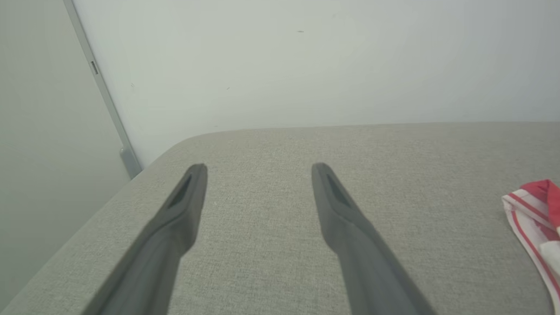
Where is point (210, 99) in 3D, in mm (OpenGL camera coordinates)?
(-198, 166, -742)

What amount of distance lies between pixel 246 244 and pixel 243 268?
2.7cm

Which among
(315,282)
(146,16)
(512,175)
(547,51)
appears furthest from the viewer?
(146,16)

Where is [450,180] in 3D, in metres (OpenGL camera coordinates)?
(0.199, -0.027, -0.312)

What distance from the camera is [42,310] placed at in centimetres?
24.4

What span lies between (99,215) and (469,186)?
1.576 ft

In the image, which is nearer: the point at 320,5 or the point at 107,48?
the point at 320,5

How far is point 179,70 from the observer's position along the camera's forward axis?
712 mm

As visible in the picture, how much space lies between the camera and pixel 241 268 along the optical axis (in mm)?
248

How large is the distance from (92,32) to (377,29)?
74.9 centimetres

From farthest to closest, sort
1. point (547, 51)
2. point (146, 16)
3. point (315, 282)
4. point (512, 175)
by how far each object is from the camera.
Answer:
point (146, 16) → point (547, 51) → point (512, 175) → point (315, 282)

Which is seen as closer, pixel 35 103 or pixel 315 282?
pixel 315 282

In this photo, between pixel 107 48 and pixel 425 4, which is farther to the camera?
pixel 107 48

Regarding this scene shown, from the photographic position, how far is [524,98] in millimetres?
589

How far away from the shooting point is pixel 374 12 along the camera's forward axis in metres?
0.56

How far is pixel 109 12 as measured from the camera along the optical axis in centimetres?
65.6

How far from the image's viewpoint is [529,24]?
51.8cm

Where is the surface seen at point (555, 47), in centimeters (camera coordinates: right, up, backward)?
(56.9, 22.7, -52.7)

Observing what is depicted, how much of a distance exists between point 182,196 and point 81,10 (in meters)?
0.87

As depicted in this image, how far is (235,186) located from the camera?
0.36 meters

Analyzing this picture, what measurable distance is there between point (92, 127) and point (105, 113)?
63 millimetres

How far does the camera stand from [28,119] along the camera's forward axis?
1.875 feet

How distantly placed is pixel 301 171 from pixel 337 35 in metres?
0.39
